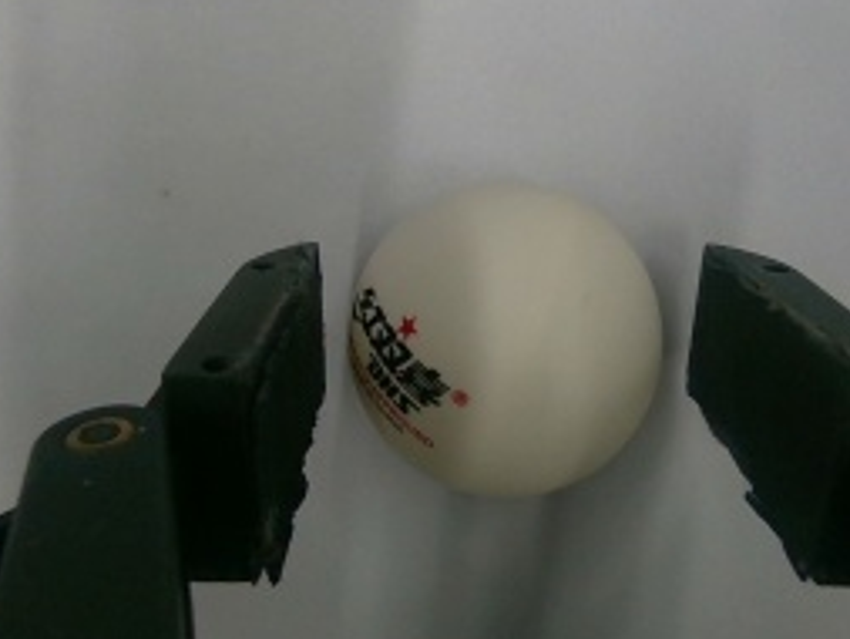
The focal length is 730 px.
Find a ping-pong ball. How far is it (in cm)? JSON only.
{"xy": [502, 337], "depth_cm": 6.7}
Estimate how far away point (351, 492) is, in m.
0.12
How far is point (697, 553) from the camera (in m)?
0.12
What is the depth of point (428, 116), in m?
0.11
